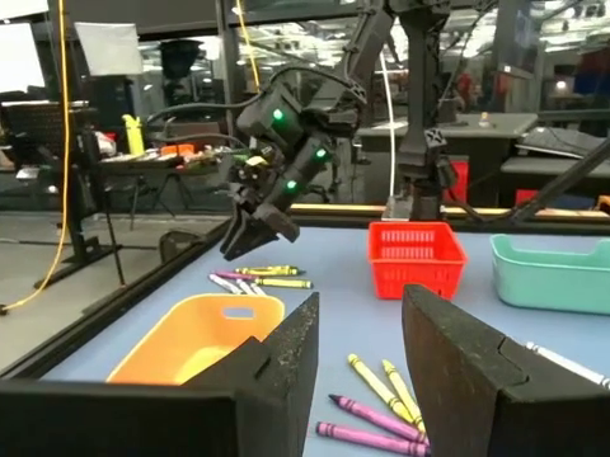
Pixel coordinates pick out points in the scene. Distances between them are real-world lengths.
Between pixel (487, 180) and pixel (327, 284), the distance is 664 mm.
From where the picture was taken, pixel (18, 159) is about 2338 mm away.
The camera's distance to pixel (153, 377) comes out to 336 mm.
